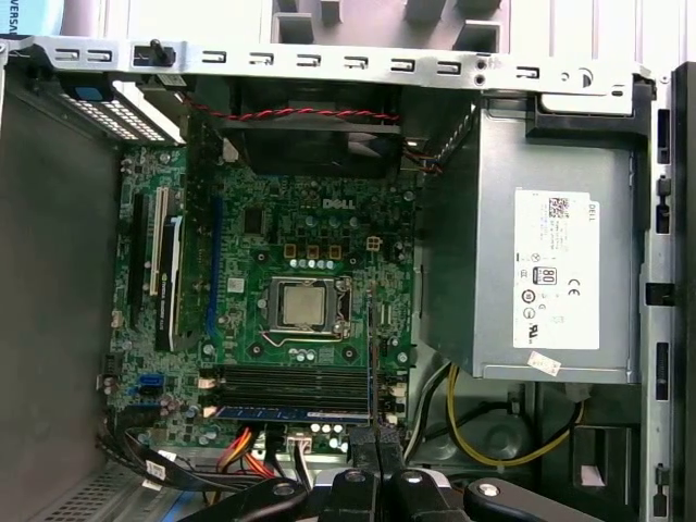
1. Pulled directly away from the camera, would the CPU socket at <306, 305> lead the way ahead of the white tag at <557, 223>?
yes
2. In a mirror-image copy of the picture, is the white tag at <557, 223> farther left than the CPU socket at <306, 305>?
yes
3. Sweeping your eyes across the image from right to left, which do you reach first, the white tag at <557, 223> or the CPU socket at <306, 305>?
the white tag
